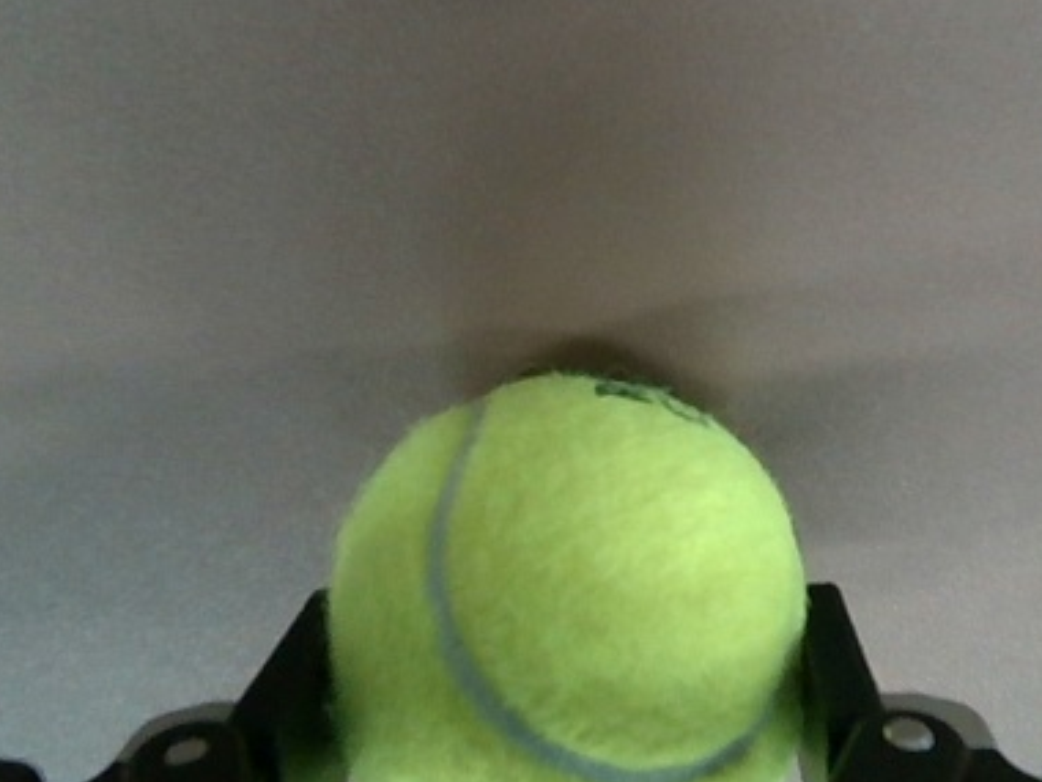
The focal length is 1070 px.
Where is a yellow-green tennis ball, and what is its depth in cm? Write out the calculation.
Pixel: (568, 583)
Opposite edges: (330, 636), (799, 636)
Span in pixels = 799 - 330 = 469 px
Physical span ≈ 5.8 cm
Depth = focal length · physical span / span in pixels = 1070 · 5.8 / 469 = 13.2 cm
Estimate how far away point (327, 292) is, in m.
0.148
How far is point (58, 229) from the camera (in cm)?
14.2
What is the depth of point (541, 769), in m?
0.116
